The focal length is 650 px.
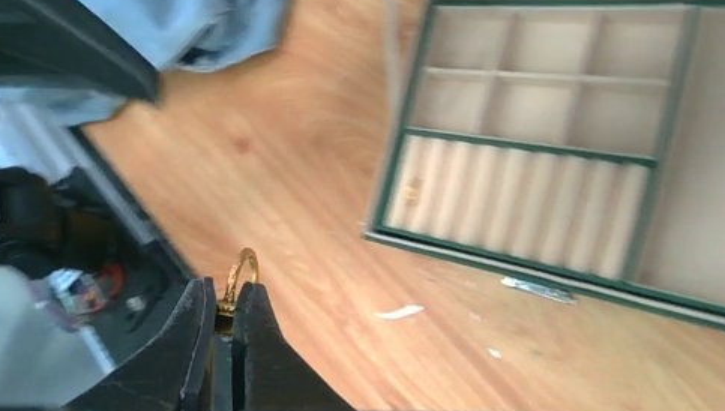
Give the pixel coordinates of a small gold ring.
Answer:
(240, 275)

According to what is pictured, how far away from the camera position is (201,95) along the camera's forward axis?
1.991 feet

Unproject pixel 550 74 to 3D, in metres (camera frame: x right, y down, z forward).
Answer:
(0.108, -0.077, 0.404)

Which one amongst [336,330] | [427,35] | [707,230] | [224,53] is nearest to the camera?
[707,230]

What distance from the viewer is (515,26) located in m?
0.418

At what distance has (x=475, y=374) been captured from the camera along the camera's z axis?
44.4 cm

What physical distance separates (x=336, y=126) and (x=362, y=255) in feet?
0.356

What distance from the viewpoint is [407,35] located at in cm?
51.2

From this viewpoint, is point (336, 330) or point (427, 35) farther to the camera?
point (336, 330)

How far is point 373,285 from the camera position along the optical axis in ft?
1.604

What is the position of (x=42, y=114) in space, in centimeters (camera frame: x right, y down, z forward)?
(-38.1, -10.9, 72.1)

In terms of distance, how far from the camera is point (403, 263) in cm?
48.1

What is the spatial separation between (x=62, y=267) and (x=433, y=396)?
1.158 feet

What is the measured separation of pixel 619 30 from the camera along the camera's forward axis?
389 millimetres

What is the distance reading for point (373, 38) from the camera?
52.6cm

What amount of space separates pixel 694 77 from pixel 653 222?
0.079m

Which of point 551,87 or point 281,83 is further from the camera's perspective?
point 281,83

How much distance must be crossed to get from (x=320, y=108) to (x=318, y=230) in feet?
0.335
